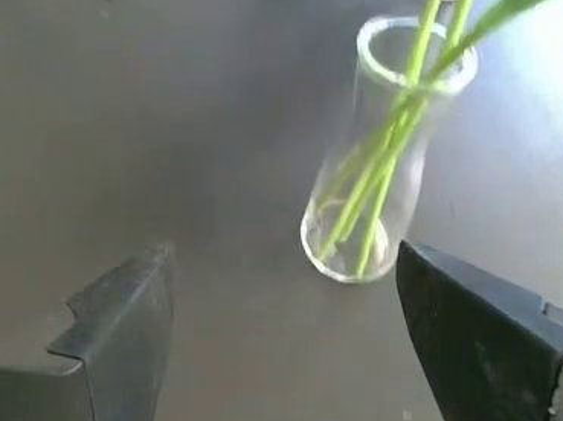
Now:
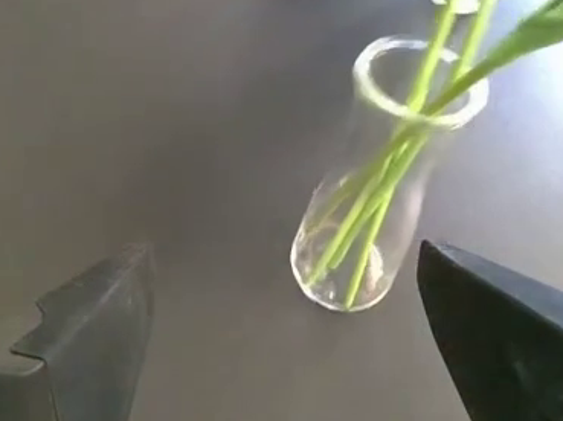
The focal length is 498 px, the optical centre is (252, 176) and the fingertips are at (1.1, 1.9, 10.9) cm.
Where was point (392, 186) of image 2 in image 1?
[395, 158]
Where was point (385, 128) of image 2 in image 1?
[385, 102]
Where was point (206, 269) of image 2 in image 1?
[219, 250]
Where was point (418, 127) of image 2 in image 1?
[417, 96]
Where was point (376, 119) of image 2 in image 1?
[376, 94]
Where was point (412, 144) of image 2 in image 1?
[412, 113]
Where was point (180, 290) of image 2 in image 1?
[196, 272]
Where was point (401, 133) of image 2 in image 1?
[401, 104]
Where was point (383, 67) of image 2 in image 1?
[382, 43]
